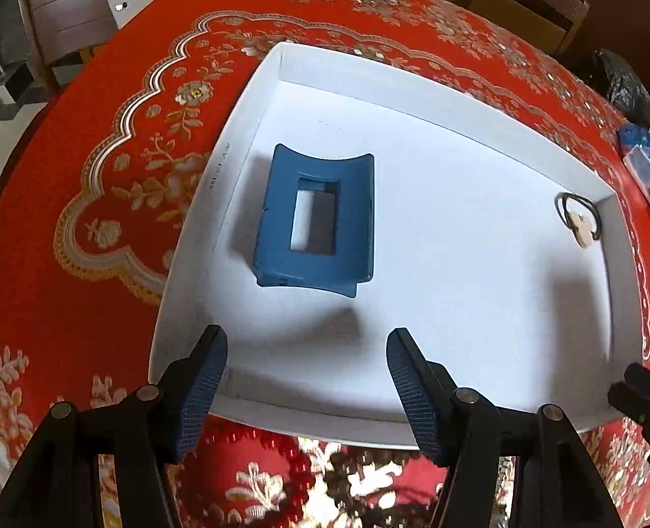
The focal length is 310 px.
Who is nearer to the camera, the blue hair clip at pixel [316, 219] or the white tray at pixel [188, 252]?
The white tray
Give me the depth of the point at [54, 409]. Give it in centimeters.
~5.7 cm
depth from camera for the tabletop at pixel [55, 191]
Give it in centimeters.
~13.8 cm
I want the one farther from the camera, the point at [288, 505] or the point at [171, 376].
The point at [288, 505]
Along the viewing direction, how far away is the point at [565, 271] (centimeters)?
~19.0 cm
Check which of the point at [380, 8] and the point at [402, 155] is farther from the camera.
The point at [380, 8]
